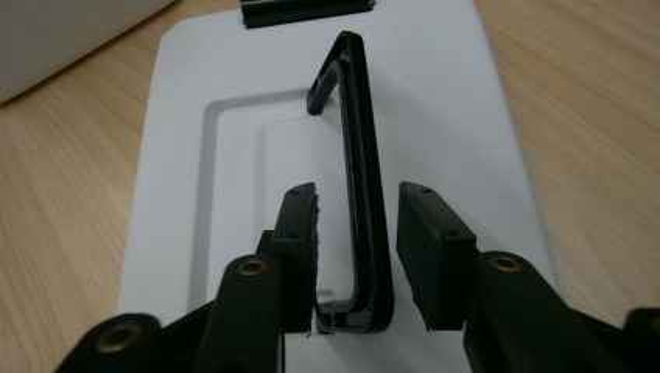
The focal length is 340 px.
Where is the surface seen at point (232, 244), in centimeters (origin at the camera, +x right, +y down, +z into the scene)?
(-4.3, 2.6, 15.0)

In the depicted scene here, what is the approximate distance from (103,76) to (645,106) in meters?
0.311

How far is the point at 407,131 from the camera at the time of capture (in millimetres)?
158

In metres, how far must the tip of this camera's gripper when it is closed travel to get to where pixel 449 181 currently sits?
0.057

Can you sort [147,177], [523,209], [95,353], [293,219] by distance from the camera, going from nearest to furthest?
[95,353] < [293,219] < [523,209] < [147,177]

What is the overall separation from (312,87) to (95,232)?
0.140 metres

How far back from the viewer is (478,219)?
134 mm

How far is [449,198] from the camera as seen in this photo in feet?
0.464

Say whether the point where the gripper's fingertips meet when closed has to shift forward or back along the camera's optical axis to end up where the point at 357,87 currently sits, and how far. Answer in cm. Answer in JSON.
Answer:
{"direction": "back", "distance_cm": 2.1}

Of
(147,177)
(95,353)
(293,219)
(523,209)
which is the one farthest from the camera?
(147,177)

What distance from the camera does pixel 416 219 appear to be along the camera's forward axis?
0.083 metres

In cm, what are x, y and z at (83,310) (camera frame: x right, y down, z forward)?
(-12.3, 6.2, 16.8)

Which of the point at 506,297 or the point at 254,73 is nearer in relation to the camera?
the point at 506,297

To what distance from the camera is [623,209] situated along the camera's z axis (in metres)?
0.151

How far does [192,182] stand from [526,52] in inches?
7.46

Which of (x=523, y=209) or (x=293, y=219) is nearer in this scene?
(x=293, y=219)

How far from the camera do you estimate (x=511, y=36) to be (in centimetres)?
19.0

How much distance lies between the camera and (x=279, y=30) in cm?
18.1

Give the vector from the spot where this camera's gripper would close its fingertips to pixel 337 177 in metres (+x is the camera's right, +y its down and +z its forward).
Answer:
(-0.005, -0.010, 0.041)

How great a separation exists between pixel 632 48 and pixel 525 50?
5.2 cm

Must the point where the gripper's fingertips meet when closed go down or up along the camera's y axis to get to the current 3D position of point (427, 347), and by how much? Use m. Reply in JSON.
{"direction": "down", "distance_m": 0.043}

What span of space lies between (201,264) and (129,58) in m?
0.161

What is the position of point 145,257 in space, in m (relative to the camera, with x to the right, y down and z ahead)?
(-0.081, 0.031, 0.148)

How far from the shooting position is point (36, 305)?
6.76 inches

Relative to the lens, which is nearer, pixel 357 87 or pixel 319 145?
pixel 357 87

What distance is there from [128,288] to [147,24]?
0.184 meters

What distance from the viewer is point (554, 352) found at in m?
0.050
